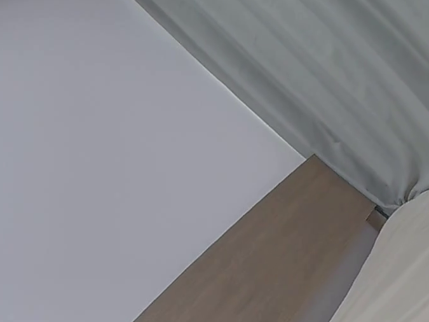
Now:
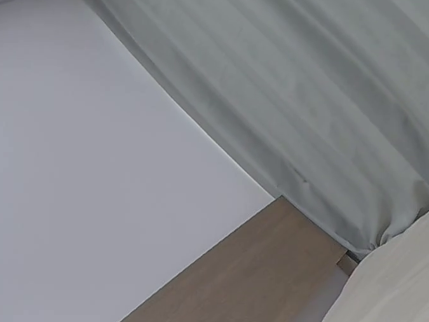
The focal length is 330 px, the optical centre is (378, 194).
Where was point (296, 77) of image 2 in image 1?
[333, 43]
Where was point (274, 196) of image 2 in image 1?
[306, 155]
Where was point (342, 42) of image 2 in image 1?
[380, 11]
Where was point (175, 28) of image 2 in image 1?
out of view
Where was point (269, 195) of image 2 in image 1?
[301, 155]
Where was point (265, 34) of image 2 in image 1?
[301, 1]
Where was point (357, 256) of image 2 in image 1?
[385, 211]
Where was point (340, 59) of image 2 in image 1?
[377, 27]
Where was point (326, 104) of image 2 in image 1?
[362, 69]
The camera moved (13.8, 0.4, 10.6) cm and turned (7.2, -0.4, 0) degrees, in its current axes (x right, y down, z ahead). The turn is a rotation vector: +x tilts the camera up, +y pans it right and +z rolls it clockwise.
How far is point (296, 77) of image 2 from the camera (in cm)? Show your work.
In image 1: (333, 43)
Lens distortion: too large to triangulate
Depth by eye ≈ 117.5 cm
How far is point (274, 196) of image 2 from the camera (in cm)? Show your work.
In image 1: (306, 155)
Lens distortion: small
Without the rotation = (306, 155) rotated by (-7.2, 0.4, 0) degrees = (309, 197)
Disparity in x = 309 − 274 = 35 px
Pixels from centre = 309 − 378 = -69 px
Depth = (focal length × move right − pixels from centre × move ahead) ÷ disparity = (330 × 13.8 − (-69) × 10.6) ÷ 35 = (4554 − (-731.4)) ÷ 35 = 5285.4 ÷ 35 = 151.0 cm
